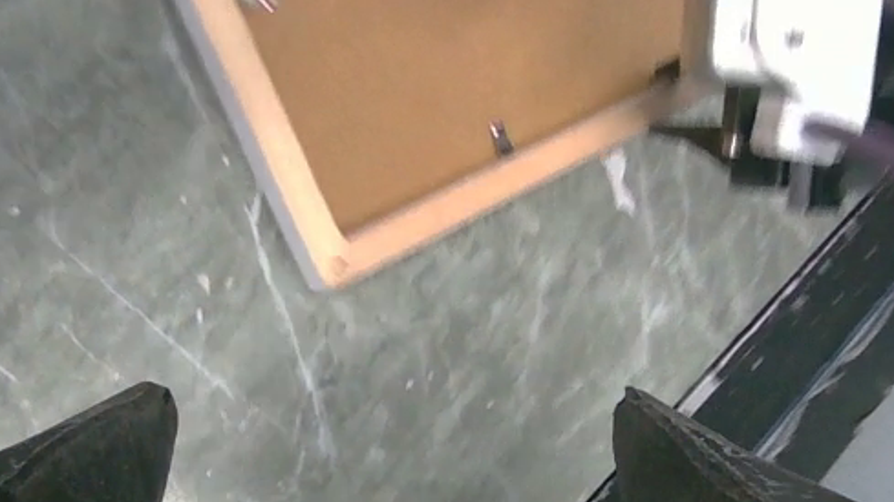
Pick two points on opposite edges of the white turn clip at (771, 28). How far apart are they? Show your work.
Real span ≈ 4.3 cm
Edge pixels: (709, 20), (876, 43)
Span in the image = √((876 − 709)² + (43 − 20)²) = 169 px
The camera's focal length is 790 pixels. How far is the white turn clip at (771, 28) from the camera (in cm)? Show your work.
Distance = focal length × real span / span in the image = 790 × 4.3 / 169 = 20.1 cm
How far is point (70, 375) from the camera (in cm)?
29.3
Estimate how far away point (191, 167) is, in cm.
30.7
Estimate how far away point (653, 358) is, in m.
0.42
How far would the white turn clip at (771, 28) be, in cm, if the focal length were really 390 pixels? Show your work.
Distance = focal length × real span / span in the image = 390 × 4.3 / 169 = 9.9 cm
